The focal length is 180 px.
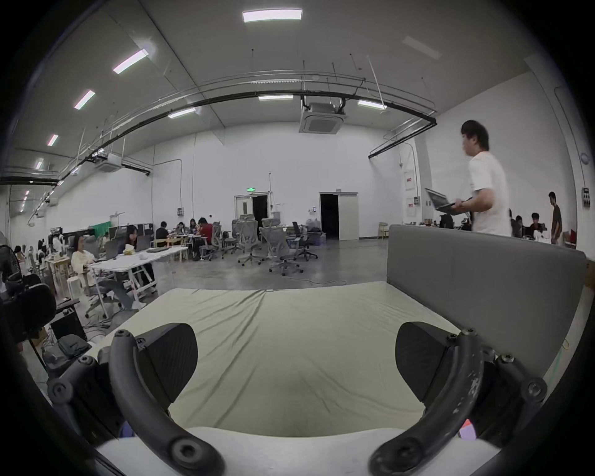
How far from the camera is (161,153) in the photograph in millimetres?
5599

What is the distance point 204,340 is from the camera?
719mm

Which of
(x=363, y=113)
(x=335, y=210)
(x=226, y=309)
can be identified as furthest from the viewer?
(x=335, y=210)

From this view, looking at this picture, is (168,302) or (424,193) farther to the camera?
(424,193)

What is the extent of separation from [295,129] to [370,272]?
6.013 meters

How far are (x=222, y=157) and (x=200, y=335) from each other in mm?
6894

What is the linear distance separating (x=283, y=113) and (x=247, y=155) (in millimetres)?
2090

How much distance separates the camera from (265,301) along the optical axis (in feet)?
3.920

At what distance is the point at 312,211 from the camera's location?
6753 millimetres

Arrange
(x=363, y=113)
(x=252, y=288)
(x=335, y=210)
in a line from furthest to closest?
(x=335, y=210) → (x=363, y=113) → (x=252, y=288)

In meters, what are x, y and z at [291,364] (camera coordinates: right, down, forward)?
(-0.026, 0.521, 0.611)

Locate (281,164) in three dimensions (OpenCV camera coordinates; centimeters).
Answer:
(-59.8, -284.3, 635.6)

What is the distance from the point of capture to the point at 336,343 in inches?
28.74

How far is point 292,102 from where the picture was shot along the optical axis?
4.678 metres

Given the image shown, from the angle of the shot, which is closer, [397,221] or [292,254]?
[292,254]

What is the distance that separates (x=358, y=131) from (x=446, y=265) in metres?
7.418

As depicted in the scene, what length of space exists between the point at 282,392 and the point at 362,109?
7008mm

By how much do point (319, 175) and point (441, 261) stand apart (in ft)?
20.639

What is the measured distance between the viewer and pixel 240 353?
26.09 inches

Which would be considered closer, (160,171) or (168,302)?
(168,302)

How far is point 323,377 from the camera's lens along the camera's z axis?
1.748 feet

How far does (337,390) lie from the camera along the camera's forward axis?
18.28 inches

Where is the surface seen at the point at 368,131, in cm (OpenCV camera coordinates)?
(302.2, -459.5, 628.5)
